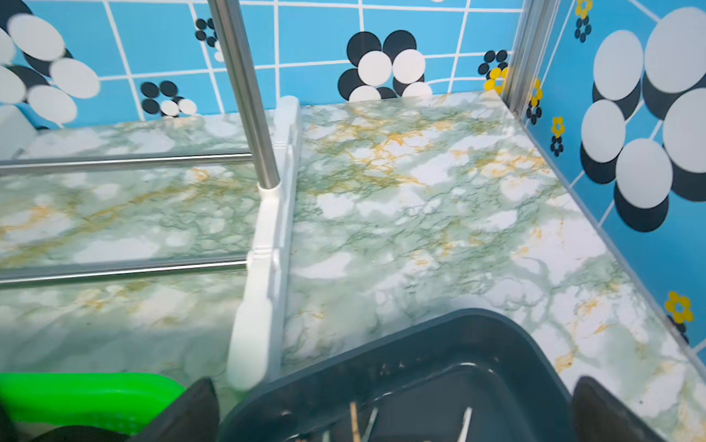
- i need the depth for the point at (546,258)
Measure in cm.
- Roughly 39.9 cm from the viewpoint.
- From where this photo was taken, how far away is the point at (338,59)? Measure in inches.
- It's roughly 22.1 in from the lens.
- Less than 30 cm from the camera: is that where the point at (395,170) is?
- no
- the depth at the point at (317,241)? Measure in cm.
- It's about 42.9 cm away.
